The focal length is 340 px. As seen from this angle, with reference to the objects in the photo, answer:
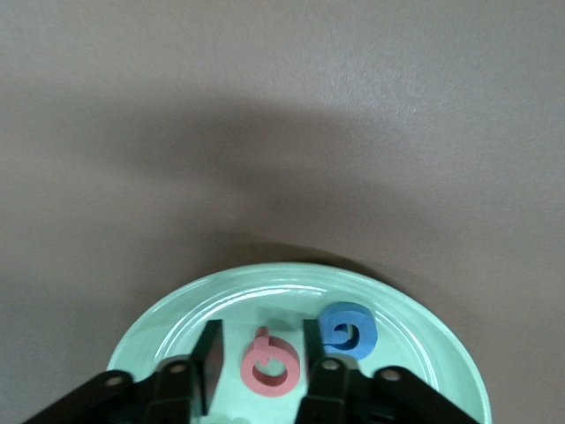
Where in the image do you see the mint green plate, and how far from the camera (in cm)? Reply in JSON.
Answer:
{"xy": [424, 332], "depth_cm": 16.9}

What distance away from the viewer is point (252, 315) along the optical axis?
0.18m

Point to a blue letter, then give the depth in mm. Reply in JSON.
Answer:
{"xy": [347, 329], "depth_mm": 175}

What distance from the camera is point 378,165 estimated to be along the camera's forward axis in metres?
0.16

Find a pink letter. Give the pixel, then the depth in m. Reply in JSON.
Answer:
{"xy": [271, 367], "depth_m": 0.188}

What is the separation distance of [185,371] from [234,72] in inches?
4.83

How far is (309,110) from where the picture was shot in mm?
155

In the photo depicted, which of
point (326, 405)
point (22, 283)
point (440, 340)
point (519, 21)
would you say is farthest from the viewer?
point (22, 283)

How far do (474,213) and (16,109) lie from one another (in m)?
0.23

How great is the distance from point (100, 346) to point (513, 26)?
10.25 inches

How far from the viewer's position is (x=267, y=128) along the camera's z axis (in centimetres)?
15.8

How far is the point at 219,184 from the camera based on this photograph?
167 mm

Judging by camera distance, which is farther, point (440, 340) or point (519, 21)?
point (440, 340)

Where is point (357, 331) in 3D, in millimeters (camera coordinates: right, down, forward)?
(37, 60, 173)

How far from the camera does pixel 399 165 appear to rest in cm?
15.9

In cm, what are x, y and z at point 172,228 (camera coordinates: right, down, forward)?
(-5.7, 0.8, 17.4)

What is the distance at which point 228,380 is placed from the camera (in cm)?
19.2

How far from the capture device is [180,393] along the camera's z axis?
0.10 meters

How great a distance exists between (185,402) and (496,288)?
15.7 centimetres

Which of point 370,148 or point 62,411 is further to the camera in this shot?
point 370,148
